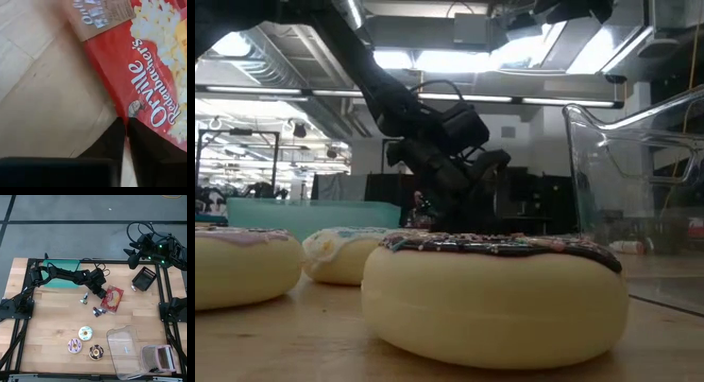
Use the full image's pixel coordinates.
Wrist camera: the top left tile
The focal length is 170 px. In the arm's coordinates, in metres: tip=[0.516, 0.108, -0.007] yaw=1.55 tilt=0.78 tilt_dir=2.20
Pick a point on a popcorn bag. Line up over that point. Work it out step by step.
Popcorn bag: at (162, 72)
Going straight down, the gripper lands at: (125, 124)
Error right in the picture ≈ 0.018 m
Error up in the picture ≈ 0.033 m
Picture right, in the arm's axes = (cos(yaw), sin(yaw)) = (cos(1.55), sin(1.55)) = (0.021, 1.000)
Picture up, in the arm's axes = (-sin(yaw), cos(yaw)) = (-1.000, 0.021)
Move = error right × picture right + error up × picture up = 0.018 × (0.021, 1.000) + 0.033 × (-1.000, 0.021) = (-0.033, 0.019) m
Goal = tip + move = (0.516, 0.108) + (-0.033, 0.019) = (0.483, 0.127) m
Length of the move = √((-0.033)² + 0.019²) = 0.038 m
Lined up already (within 0.02 m)? 0.038 ≥ 0.02, so no
